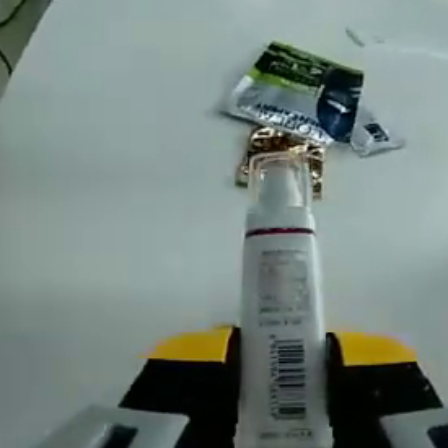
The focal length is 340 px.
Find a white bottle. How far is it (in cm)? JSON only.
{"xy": [284, 421], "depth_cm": 8.4}
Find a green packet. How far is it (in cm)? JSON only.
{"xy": [298, 93], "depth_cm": 33.0}
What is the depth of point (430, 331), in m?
0.197
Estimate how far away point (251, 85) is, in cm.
32.9
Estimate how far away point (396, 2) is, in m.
0.666
